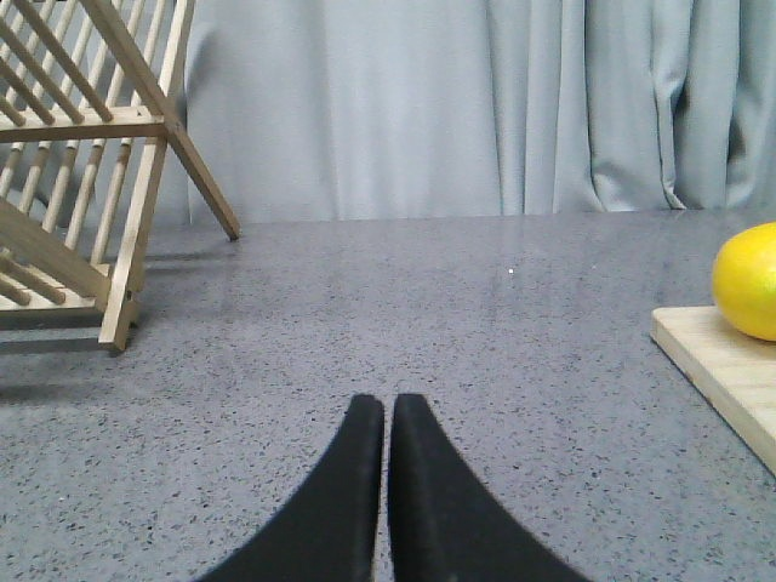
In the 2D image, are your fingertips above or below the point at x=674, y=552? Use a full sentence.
In the 2D image, the fingertips are above the point at x=674, y=552.
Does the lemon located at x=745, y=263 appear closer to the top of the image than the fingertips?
Yes.
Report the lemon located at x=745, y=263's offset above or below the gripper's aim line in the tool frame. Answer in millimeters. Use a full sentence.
For the arm to point straight at the lemon located at x=745, y=263, its up/down shift in the gripper's frame is 36 mm down.
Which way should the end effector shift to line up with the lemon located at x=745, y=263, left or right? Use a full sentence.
The lemon located at x=745, y=263 lies to the gripper's right.
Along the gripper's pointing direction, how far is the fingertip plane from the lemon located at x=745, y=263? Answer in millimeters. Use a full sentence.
Moving straight along its axis, the tool tip reaches the level of the lemon located at x=745, y=263 after 194 mm.
